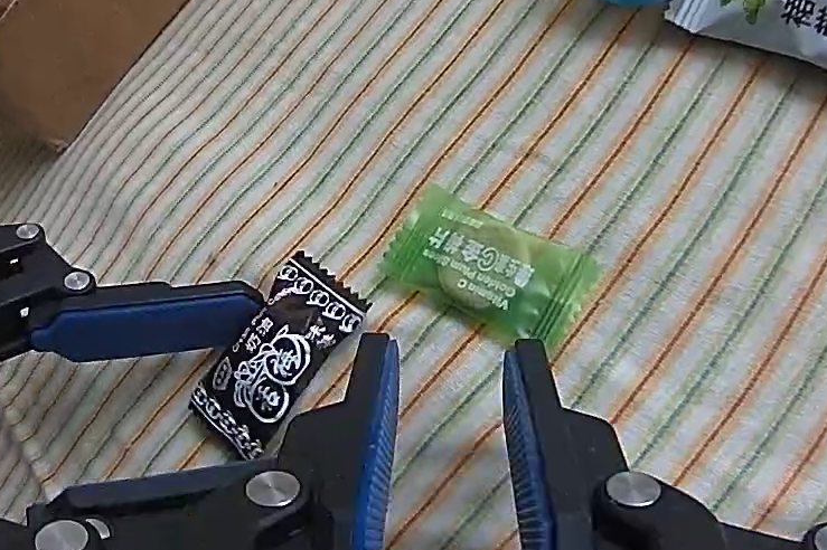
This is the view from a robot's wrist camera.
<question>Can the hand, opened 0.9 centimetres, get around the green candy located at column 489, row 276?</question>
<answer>no</answer>
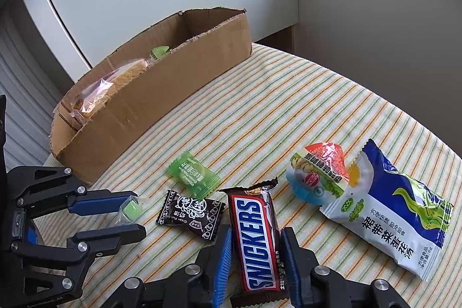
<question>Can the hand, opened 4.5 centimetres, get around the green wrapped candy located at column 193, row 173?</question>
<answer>yes</answer>
